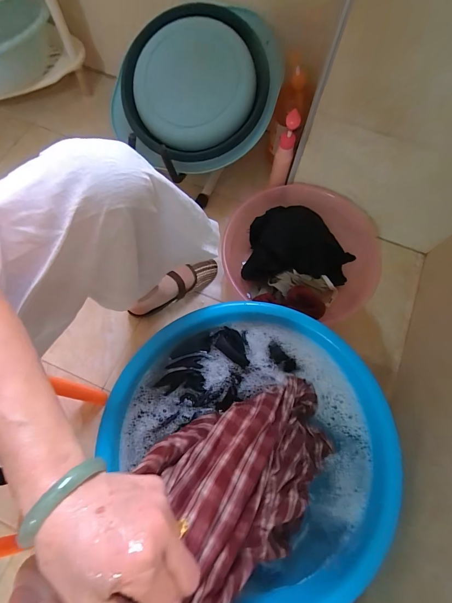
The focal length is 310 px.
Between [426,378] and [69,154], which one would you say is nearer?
[69,154]

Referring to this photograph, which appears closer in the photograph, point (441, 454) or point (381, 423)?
point (441, 454)

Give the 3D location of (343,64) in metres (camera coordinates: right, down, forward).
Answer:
(0.204, -0.411, 0.528)

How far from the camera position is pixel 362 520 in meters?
0.51

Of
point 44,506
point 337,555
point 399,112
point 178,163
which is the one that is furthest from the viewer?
point 178,163

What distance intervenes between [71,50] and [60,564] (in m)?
1.15

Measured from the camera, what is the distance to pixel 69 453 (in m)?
0.23

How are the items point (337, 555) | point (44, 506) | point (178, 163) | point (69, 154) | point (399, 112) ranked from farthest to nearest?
point (178, 163) → point (399, 112) → point (337, 555) → point (69, 154) → point (44, 506)

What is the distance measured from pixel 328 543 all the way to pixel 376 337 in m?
0.44

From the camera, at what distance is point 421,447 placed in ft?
1.75

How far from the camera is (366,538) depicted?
0.49 meters

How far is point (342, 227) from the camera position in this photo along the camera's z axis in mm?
752

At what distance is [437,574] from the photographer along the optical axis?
0.41 m

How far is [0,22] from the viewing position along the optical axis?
83.1 cm

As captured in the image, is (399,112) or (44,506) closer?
(44,506)

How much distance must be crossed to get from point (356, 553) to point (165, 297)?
1.871 ft

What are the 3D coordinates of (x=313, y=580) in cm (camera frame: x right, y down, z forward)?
(13.7, 43.4, 47.5)

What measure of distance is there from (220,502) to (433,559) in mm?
360

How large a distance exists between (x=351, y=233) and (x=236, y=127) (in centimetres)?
36.7

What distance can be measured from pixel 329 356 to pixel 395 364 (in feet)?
0.86

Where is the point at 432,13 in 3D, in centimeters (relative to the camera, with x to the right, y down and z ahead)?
(29.0, -40.5, 42.8)

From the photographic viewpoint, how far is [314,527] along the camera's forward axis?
19.96 inches

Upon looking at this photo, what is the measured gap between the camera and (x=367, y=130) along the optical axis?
60.4cm
